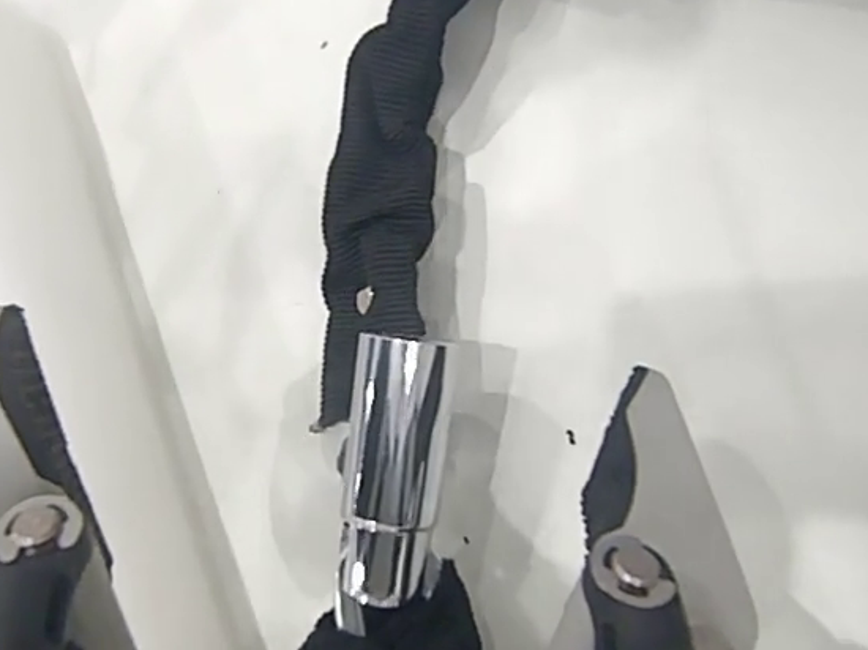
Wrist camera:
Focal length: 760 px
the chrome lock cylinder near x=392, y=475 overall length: 4.9 centimetres.
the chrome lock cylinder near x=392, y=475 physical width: 1.8 centimetres.
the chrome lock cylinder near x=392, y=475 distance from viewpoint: 13.5 centimetres.
